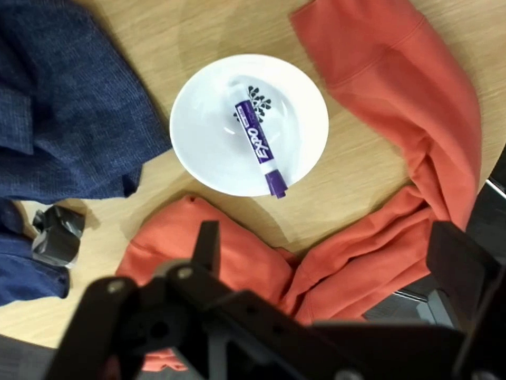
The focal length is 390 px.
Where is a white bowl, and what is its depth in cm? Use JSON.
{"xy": [211, 143], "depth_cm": 41.1}
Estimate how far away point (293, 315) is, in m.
0.58
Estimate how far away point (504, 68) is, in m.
0.39
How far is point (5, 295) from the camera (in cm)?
57.3
